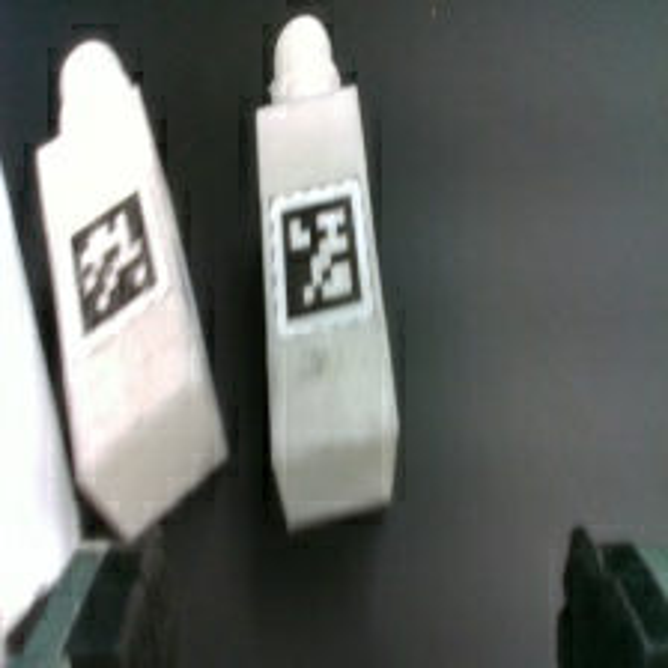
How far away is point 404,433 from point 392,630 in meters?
0.03

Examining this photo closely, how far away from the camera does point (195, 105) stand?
18.2 cm

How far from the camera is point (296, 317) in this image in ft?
0.39

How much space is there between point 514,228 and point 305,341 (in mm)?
84

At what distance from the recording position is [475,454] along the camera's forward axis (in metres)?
0.14

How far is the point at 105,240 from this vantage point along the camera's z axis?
127mm

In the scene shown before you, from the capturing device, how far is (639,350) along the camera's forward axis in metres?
0.15

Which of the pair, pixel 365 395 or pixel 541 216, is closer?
pixel 365 395

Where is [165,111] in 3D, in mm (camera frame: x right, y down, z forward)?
(-67, -47, 182)

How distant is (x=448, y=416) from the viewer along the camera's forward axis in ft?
0.47

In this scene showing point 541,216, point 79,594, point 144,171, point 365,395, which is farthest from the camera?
point 541,216

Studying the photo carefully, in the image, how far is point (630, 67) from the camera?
0.587 ft

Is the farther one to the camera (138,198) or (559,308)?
(559,308)

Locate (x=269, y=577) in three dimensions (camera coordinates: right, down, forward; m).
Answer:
(-0.019, 0.039, 0.132)

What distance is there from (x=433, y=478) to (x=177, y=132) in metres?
0.12

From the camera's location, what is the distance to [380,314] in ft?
0.38

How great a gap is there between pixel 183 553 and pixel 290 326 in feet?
0.17

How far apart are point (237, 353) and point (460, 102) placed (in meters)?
0.10

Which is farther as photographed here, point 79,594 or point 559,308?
point 559,308

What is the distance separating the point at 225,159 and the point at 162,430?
0.08 m

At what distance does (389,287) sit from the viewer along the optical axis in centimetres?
15.7

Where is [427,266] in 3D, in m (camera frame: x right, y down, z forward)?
(0.030, -0.012, 0.158)

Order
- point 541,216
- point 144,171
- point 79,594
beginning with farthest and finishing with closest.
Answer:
point 541,216, point 144,171, point 79,594
